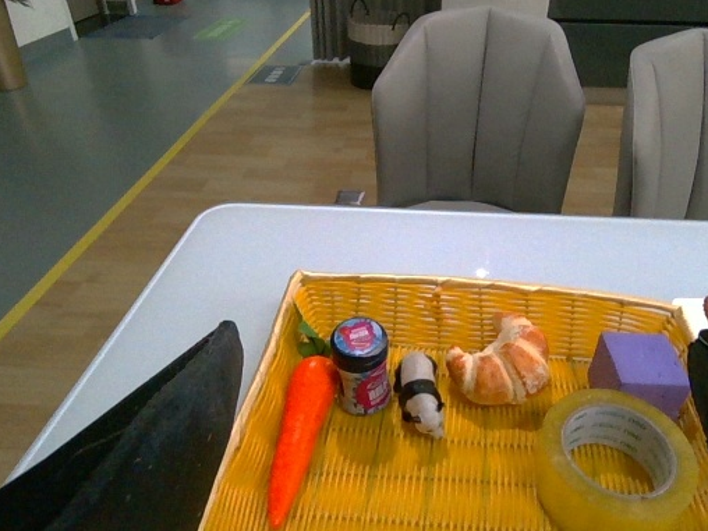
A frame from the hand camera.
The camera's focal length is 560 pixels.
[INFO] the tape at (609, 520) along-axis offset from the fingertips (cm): 14.5
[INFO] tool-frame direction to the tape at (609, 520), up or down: down
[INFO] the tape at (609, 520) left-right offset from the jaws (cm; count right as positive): 12.6
